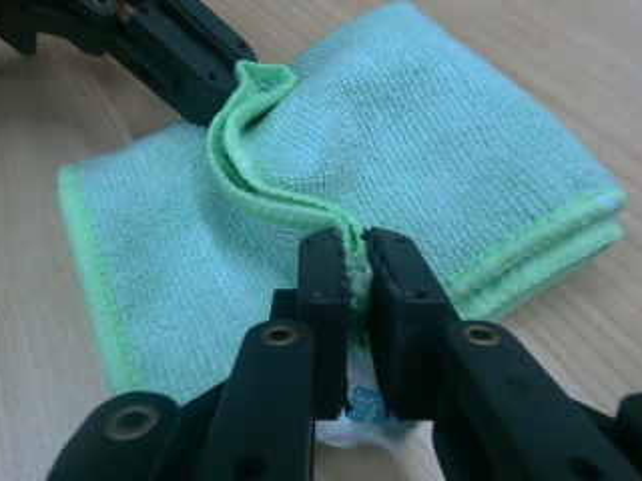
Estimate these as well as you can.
Looking at pixel [556, 371] and pixel [41, 169], what sits nearer the lens is pixel [556, 371].
Along the camera's viewing axis, pixel [125, 295] is 0.11 m out.
The z-distance from the camera to pixel [362, 139] is 0.11 m.
From pixel [125, 295] to pixel [362, 139] it is 0.07 m.
The distance from the camera to pixel [568, 341] comes out to 0.12 m.
